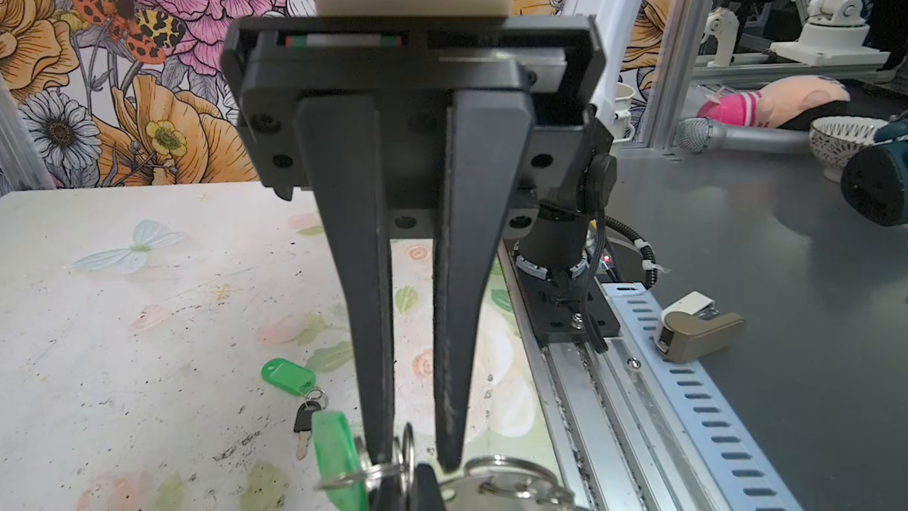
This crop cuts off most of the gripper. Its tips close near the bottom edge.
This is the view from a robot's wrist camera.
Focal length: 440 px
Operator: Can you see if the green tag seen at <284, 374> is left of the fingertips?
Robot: Yes.
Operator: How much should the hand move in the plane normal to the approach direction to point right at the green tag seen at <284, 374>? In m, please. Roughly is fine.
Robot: Go 0.10 metres to the left and 0.16 metres down.
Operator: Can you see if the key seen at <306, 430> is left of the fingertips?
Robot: Yes.
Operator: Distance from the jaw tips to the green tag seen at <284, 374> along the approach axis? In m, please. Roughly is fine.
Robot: Something like 0.21 metres.
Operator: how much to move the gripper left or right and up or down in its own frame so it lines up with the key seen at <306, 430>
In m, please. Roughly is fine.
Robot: To line the gripper up with the key seen at <306, 430> in its own frame, it should move 0.07 metres to the left and 0.16 metres down.
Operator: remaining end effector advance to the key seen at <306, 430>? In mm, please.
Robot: I'd say 158 millimetres.
